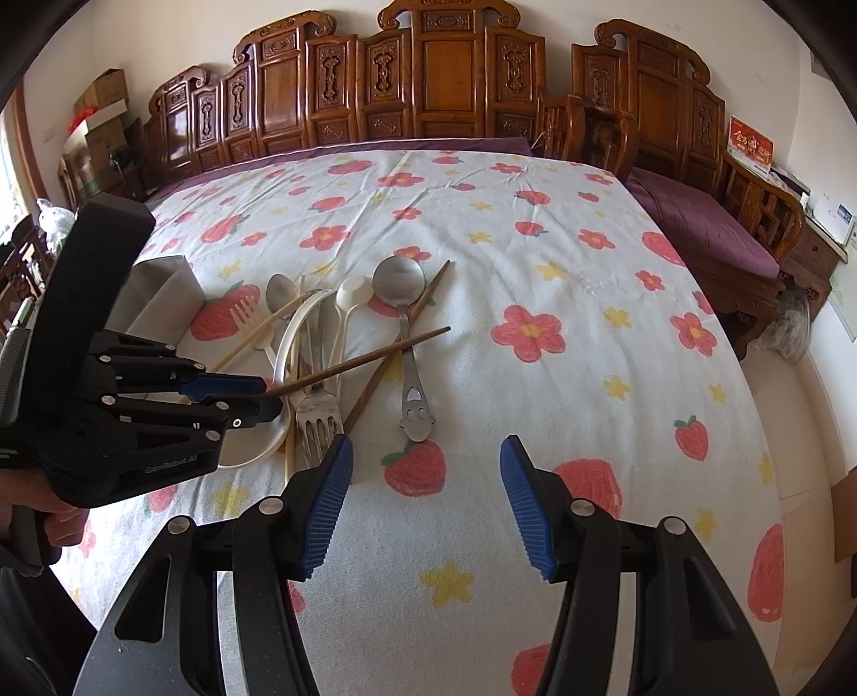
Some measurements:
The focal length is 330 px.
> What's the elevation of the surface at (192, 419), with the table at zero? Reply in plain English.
It's 66 millimetres up.
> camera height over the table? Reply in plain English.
It's 173 millimetres up.
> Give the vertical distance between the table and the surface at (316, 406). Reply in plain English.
It's 16 millimetres up.
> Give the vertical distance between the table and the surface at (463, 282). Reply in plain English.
Its height is 0 millimetres.
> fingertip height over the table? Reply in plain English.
The drop is 49 millimetres.
